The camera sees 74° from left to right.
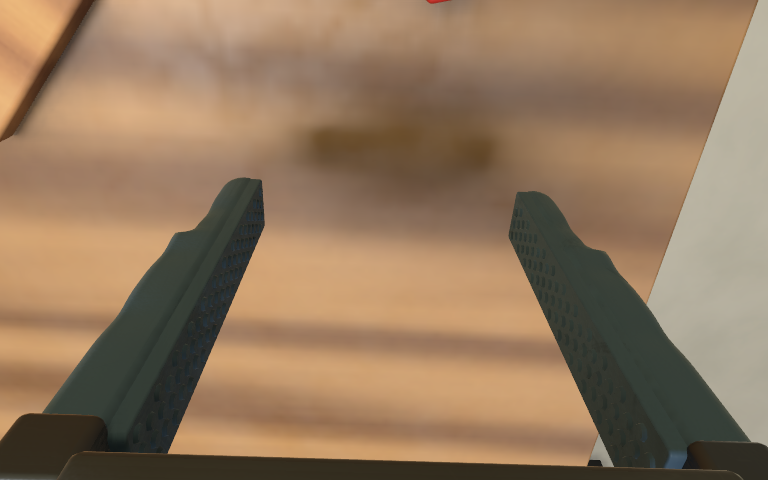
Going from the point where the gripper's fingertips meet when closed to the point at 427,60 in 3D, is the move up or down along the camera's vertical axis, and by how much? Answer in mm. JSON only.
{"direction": "up", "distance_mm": 60}

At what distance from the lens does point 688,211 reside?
107.9 centimetres

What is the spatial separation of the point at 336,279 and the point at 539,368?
122 mm

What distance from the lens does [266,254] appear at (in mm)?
242

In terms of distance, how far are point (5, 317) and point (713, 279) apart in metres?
1.303

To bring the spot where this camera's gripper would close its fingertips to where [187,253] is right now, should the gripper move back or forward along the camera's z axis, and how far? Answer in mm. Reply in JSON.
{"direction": "back", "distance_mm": 49}

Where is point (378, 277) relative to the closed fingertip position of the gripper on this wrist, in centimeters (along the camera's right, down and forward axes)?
(-0.4, 2.9, 8.1)

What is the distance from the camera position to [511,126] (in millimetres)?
213

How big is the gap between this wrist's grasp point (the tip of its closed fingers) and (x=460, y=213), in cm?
7.2

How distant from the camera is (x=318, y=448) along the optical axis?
1.007ft

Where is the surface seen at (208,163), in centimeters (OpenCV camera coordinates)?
(-7.5, -3.3, 22.0)

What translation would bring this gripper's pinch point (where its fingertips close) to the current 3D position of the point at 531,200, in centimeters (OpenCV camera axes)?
(4.4, -0.2, -0.9)

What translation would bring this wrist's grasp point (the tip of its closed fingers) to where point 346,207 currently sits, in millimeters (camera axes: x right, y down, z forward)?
(-18, -4, 62)

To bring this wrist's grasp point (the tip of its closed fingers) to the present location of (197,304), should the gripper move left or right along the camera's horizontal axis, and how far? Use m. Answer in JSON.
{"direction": "left", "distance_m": 0.040}

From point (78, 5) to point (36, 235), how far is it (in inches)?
4.39

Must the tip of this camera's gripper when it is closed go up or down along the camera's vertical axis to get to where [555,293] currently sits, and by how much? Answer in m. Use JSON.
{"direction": "down", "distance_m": 0.024}

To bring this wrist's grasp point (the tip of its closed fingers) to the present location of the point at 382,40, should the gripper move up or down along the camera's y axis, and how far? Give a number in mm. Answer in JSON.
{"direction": "up", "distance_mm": 66}

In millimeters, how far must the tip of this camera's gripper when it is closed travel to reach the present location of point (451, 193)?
67

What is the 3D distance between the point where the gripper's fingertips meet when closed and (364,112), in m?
0.060

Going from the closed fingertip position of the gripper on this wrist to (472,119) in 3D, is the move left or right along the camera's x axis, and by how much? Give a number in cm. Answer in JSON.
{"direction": "right", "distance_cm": 3.5}
